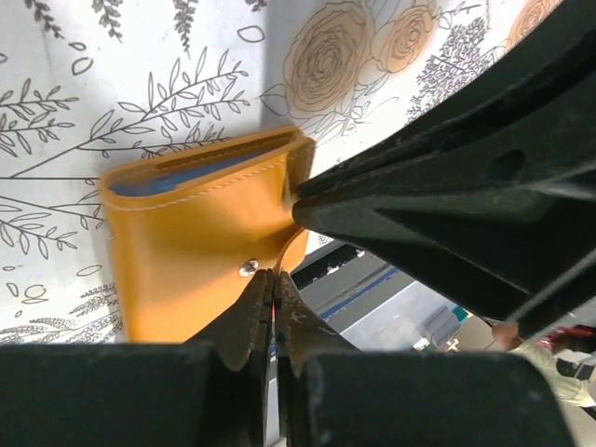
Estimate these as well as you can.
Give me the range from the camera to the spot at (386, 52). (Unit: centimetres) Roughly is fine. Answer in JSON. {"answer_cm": 16}
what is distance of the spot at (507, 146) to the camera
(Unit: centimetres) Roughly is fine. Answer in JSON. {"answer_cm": 9}
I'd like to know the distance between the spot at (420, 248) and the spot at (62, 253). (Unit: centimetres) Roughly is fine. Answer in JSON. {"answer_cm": 11}
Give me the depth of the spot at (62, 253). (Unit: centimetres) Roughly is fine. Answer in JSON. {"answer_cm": 12}
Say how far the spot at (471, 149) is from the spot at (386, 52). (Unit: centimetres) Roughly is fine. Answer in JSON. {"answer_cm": 7}
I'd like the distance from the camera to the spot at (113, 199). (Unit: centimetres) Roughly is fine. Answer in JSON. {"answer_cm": 10}
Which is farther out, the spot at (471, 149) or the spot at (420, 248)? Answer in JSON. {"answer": "spot at (420, 248)"}
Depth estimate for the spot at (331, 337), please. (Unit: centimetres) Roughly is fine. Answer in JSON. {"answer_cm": 9}
